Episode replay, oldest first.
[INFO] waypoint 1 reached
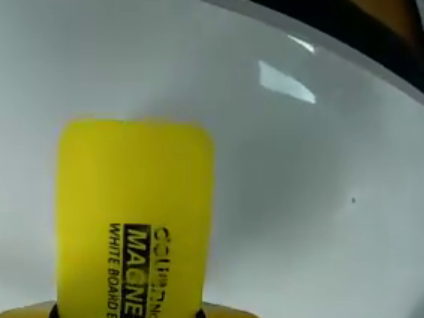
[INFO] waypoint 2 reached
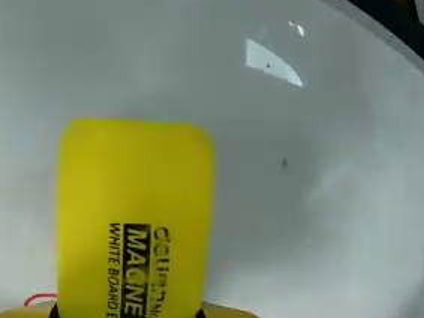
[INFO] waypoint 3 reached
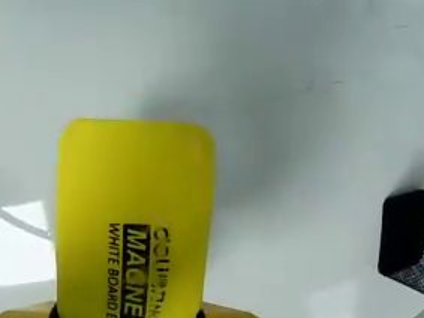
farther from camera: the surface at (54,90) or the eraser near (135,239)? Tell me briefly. That's the surface at (54,90).
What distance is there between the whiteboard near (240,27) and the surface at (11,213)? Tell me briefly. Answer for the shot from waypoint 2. Close to 16.0 cm.
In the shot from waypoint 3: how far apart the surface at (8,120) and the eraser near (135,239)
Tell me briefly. Approximately 13.7 cm.
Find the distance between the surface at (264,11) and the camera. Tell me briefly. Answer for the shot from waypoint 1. It's roughly 23.4 cm from the lens.
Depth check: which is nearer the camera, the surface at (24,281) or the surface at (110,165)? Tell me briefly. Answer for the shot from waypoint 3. That would be the surface at (110,165).
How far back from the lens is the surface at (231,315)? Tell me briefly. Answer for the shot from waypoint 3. Approximately 9.7 cm.
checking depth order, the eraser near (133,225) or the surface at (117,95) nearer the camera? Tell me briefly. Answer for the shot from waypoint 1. The eraser near (133,225) is closer.
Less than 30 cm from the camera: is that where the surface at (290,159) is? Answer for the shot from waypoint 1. Yep.
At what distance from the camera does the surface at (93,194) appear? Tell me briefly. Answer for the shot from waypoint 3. Its depth is about 8.7 cm.
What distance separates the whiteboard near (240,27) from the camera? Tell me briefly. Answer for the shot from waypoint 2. 17.5 cm, roughly.
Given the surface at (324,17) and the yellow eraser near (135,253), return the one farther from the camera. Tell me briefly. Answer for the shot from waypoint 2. The farther one is the surface at (324,17).
